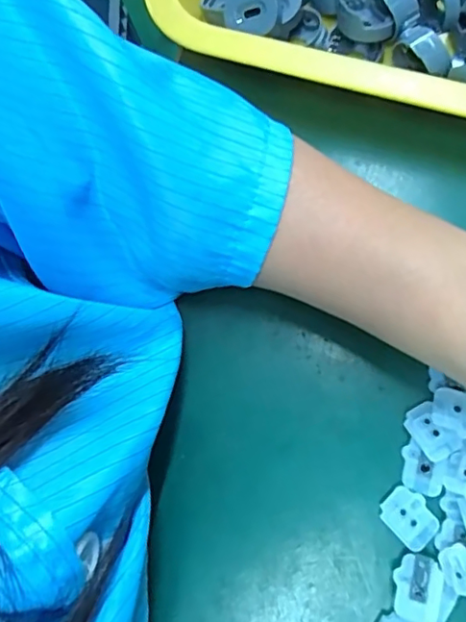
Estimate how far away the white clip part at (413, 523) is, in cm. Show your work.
Opposite edges: (388, 495), (431, 541)
Actual size ≈ 2.5 cm
Size in the image = √((431 − 388)² + (541 − 495)²) = 63 px
Focal length ≈ 550 px
Distance from the camera = focal length × actual size ÷ size in the image = 550 × 2.5 ÷ 63 = 21.8 cm
